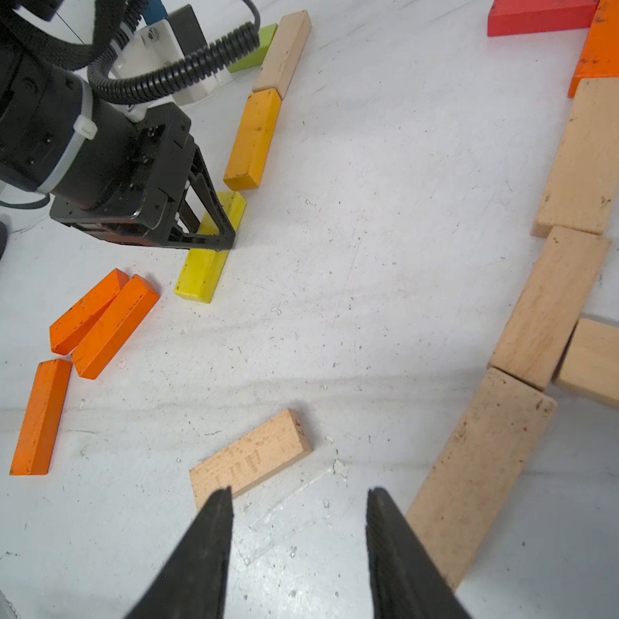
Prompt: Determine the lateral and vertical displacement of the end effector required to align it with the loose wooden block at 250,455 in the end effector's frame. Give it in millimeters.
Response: left: 29 millimeters; down: 72 millimeters

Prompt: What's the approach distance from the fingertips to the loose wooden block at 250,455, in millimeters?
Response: approx. 82 millimeters

